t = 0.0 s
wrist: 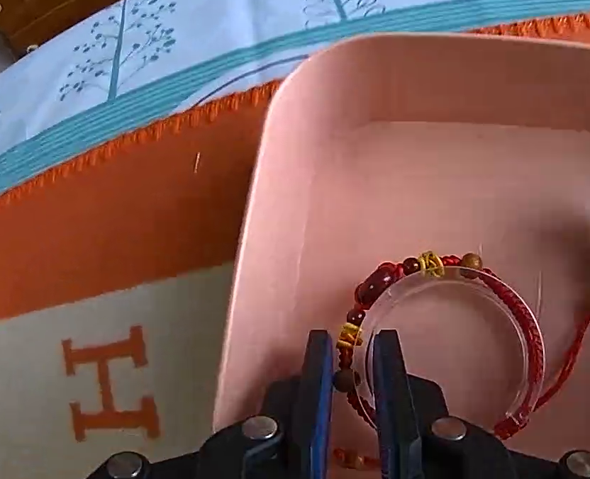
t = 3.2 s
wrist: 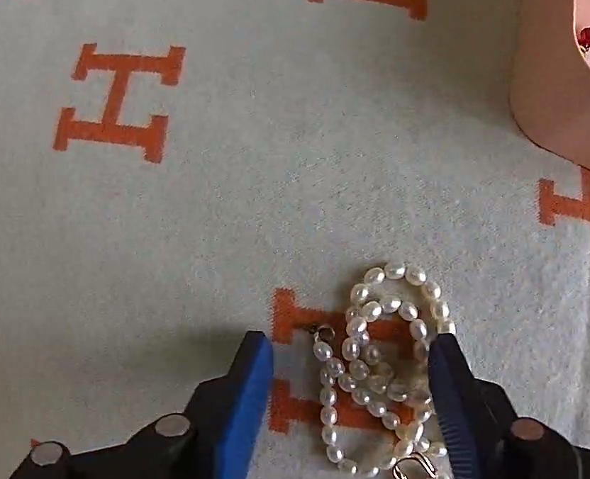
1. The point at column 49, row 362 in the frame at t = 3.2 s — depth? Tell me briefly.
I'd estimate 12 cm.
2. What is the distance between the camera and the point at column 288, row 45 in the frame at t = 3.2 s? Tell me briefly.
I'd estimate 14 cm.
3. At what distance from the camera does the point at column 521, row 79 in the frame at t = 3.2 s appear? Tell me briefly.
Roughly 12 cm.
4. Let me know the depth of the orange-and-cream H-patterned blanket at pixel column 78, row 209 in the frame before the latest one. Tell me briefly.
About 19 cm.
